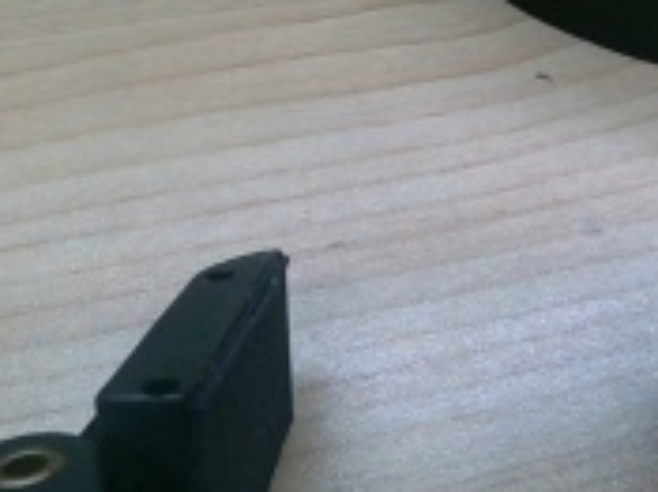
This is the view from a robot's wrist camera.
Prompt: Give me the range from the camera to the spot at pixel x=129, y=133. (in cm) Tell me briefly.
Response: The estimated depth of the spot at pixel x=129, y=133 from the camera is 13.6 cm.

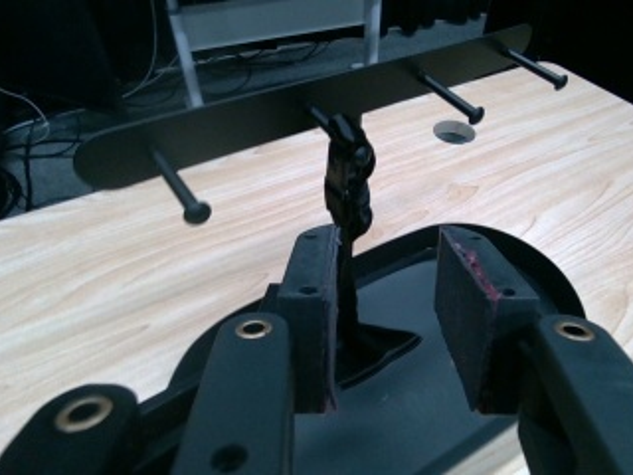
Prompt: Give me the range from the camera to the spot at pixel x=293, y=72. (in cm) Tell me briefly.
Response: The estimated depth of the spot at pixel x=293, y=72 from the camera is 191.0 cm.

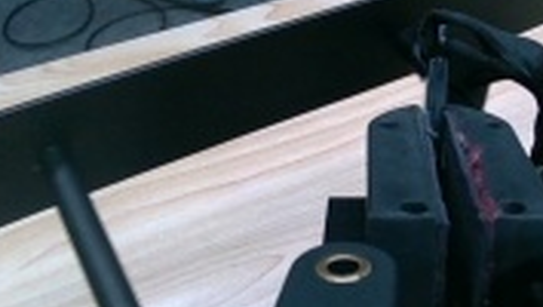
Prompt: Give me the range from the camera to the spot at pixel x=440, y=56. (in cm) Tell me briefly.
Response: The estimated depth of the spot at pixel x=440, y=56 from the camera is 11.1 cm.

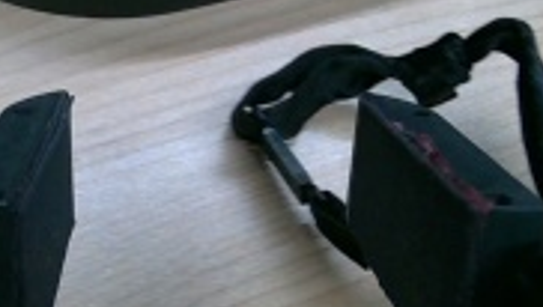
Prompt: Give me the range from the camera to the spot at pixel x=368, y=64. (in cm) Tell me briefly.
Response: The estimated depth of the spot at pixel x=368, y=64 from the camera is 15.8 cm.

